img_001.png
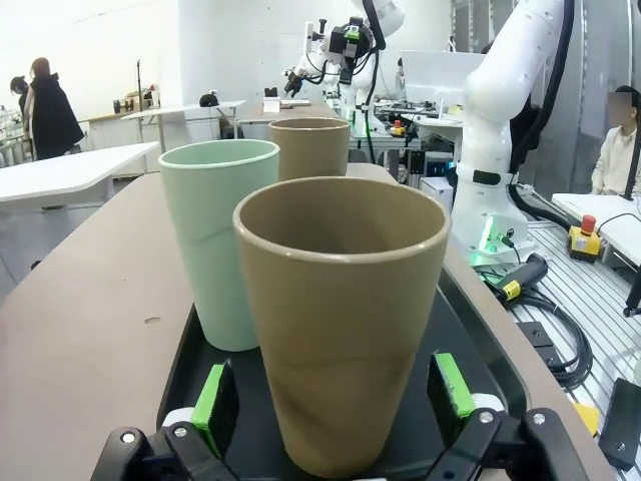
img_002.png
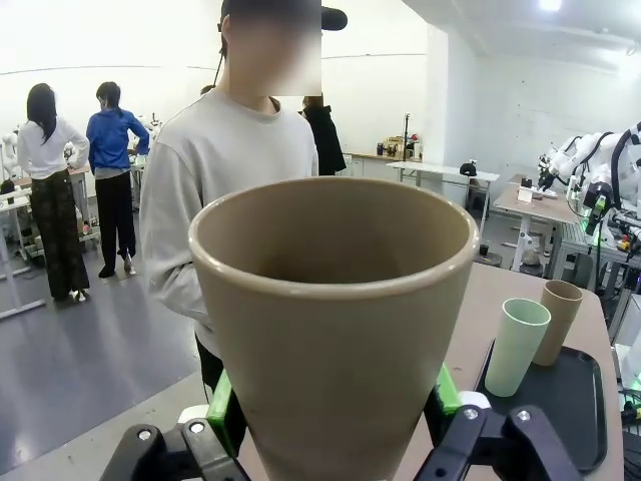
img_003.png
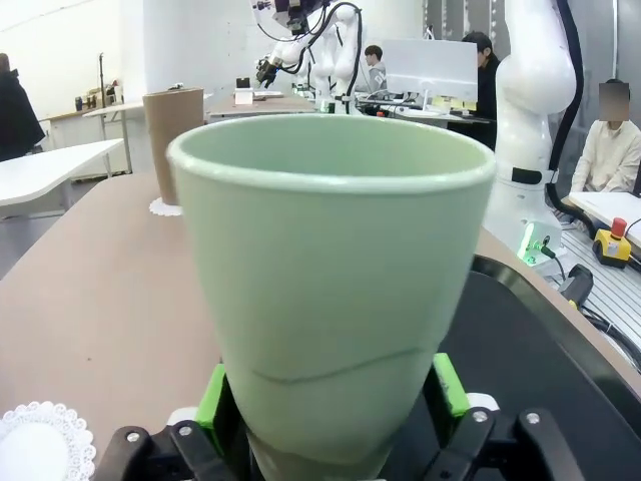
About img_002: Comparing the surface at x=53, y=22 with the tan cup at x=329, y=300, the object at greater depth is the surface at x=53, y=22.
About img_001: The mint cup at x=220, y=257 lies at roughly 0.24 metres from the camera.
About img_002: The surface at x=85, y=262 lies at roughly 3.14 metres from the camera.
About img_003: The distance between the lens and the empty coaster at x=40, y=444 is 0.15 metres.
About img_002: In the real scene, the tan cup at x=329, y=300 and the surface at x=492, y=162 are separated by 5.82 metres, point to point.
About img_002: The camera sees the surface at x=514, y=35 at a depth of 3.49 metres.
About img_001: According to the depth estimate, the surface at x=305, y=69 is 2.03 metres from the camera.
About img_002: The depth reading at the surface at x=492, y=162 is 5.06 metres.
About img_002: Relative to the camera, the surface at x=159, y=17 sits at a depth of 4.91 metres.
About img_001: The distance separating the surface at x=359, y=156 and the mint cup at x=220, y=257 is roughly 2.01 metres.
